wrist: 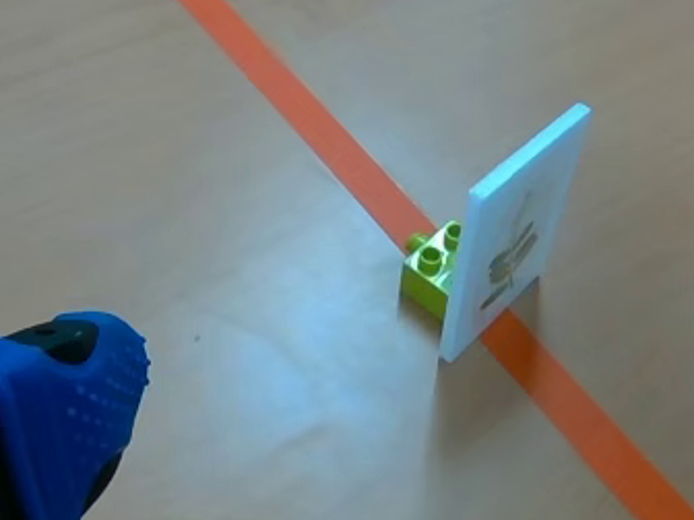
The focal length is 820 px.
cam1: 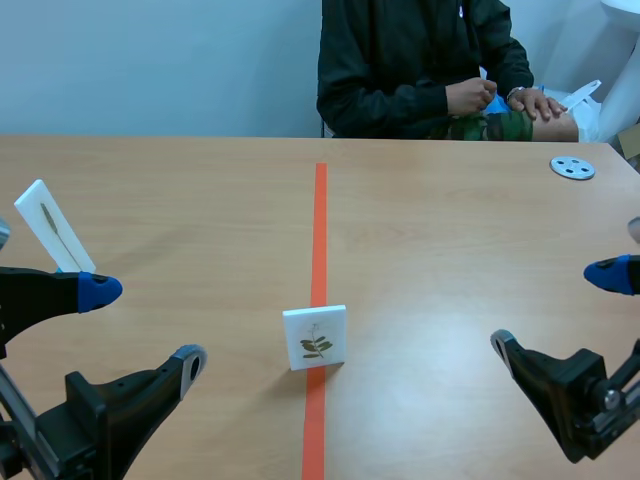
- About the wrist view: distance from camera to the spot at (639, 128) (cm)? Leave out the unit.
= 38.0
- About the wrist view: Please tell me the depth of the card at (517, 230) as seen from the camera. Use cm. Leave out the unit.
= 27.6
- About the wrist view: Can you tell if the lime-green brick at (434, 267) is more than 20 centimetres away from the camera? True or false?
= True.
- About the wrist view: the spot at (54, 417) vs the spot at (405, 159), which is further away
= spot at (405, 159)
